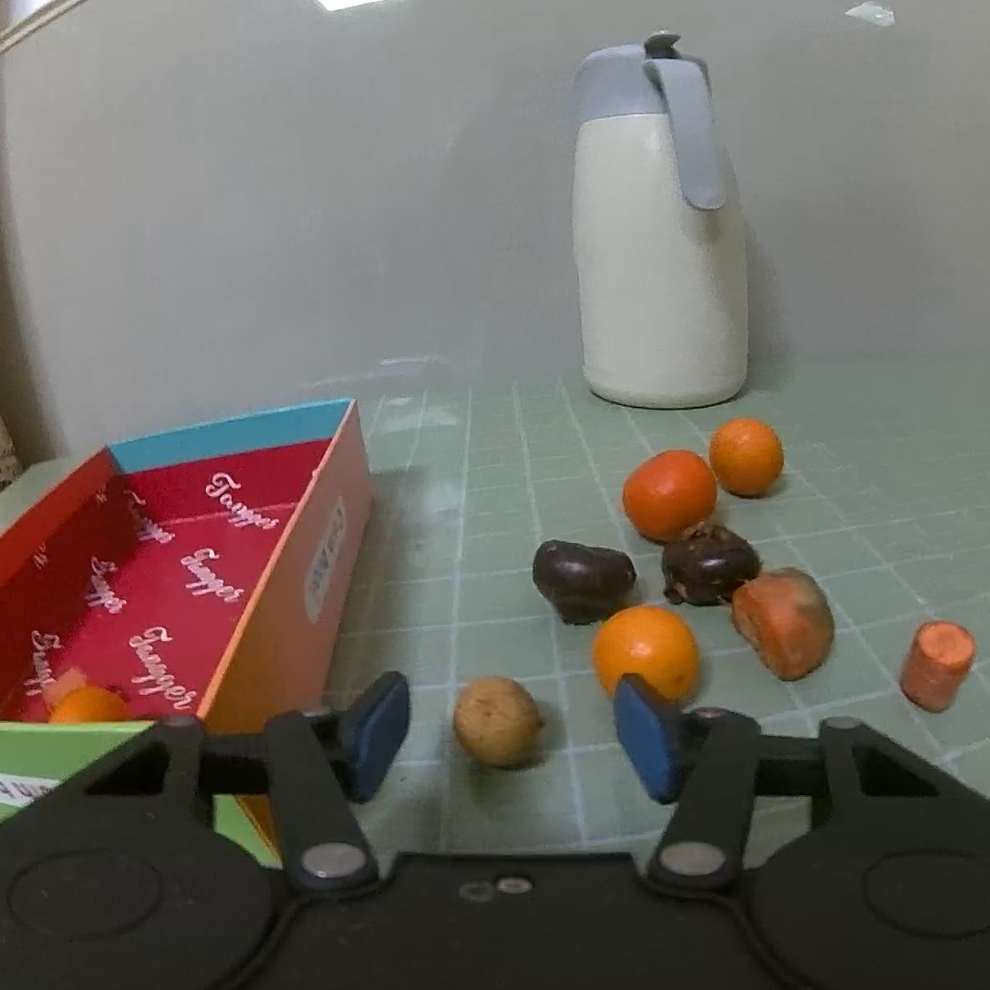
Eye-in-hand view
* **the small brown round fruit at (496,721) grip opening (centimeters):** 2.5
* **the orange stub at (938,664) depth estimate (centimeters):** 14.8
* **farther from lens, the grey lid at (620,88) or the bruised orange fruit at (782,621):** grey lid
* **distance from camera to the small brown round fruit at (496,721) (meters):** 0.155
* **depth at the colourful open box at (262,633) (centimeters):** 14.9
